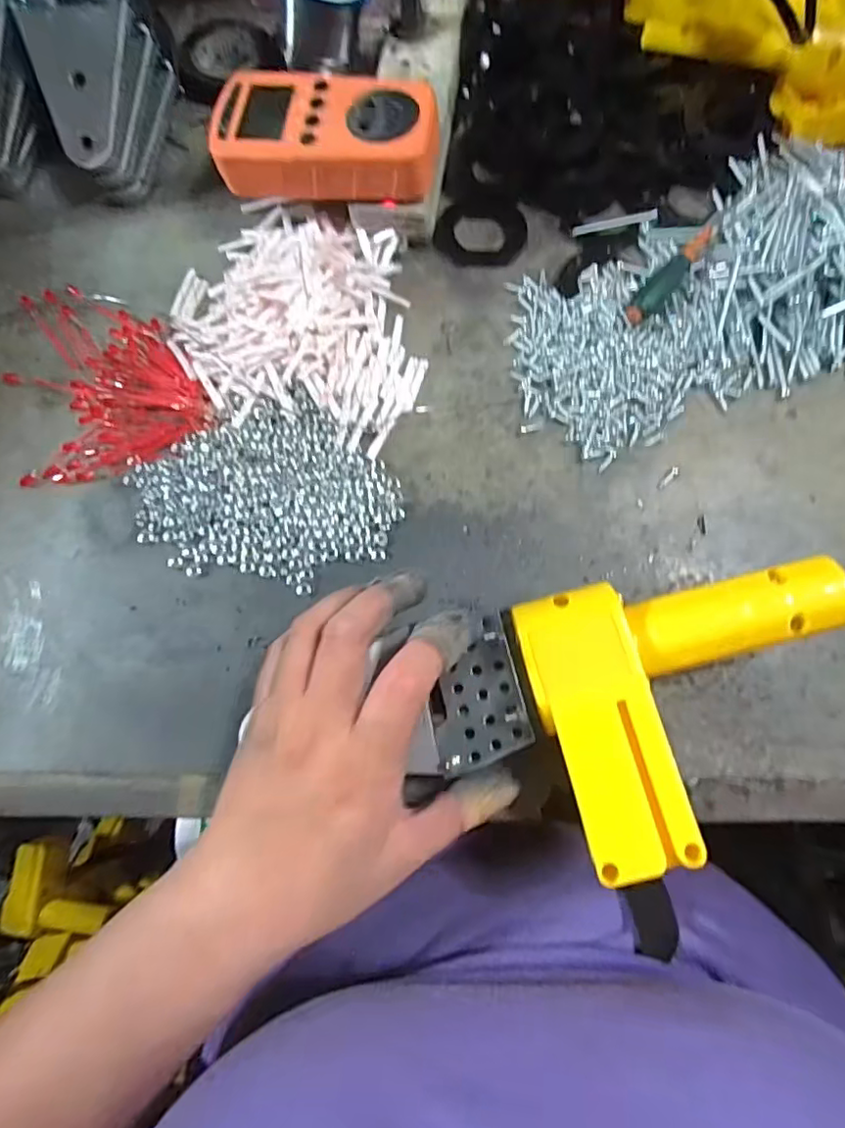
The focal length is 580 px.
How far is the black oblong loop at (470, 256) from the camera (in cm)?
38.0
